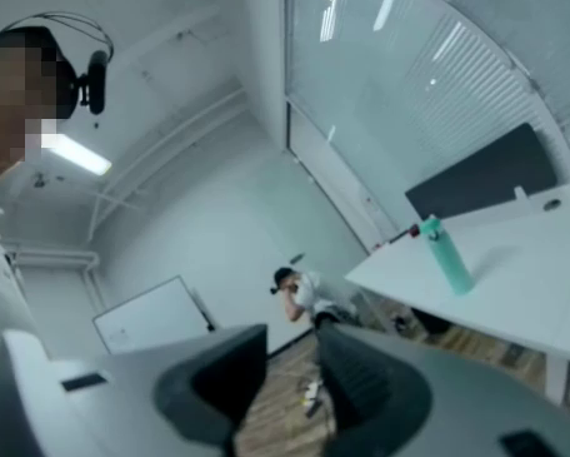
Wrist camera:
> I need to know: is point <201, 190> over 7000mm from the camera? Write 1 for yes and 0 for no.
0
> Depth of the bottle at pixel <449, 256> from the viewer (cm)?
38.4cm
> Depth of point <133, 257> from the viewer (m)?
2.748m
